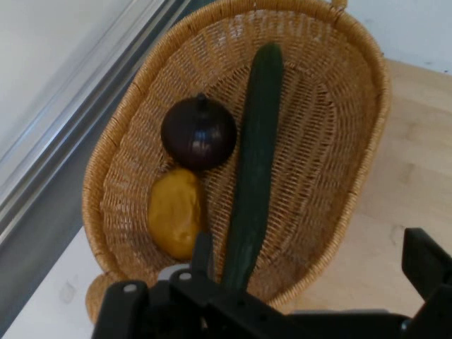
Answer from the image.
Question: Hit the basket at x=336, y=97 from its left side, as seen in the image: would it move toward the picture's middle?
Answer: no

Question: Pulling the basket at x=336, y=97 toward the side edge of the photo it's farthest from: right or left?
Answer: left

